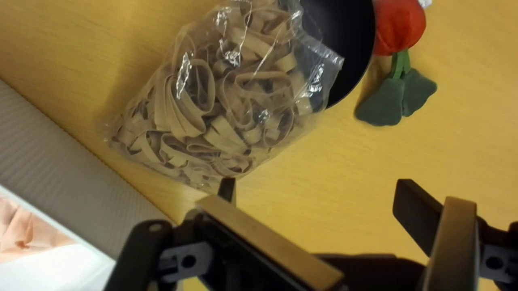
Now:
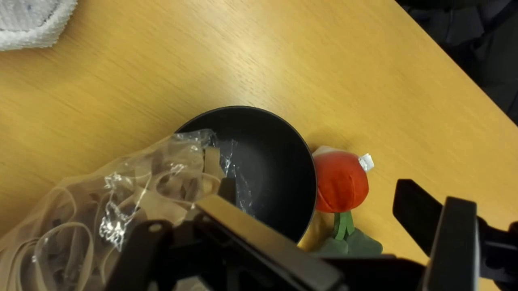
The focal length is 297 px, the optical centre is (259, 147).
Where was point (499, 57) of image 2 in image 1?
out of view
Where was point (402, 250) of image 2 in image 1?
[457, 91]
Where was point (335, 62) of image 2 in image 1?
out of view
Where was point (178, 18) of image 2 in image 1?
out of view
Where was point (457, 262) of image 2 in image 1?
on the gripper
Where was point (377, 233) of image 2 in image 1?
[432, 74]
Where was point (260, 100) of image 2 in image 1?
out of view
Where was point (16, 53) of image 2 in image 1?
out of view
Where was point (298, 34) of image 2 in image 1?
out of view
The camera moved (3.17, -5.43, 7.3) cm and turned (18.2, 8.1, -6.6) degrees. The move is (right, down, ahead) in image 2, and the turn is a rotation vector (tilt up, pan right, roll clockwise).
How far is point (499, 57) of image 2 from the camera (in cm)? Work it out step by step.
Match in image 1: out of view, so can't triangulate
Depth by eye ≈ 75.2 cm
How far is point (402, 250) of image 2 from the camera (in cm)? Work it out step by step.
Match in image 1: (457, 91)
Lens distortion: small
Corrected for the turn = (457, 91) rotated by (-18.2, -8.1, 6.6) degrees = (401, 206)
Disparity in y = 206 - 250 = -44 px
Pixels from centre = 206 - 147 = 59 px
Depth = (focal length * move down - pixels from centre * move ahead) / disparity = (297 * (-5.43) - 59 * 7.3) / (-44) = (-1612.71 - 430.7) / (-44) = -2043.41 / (-44) = 46.4 cm
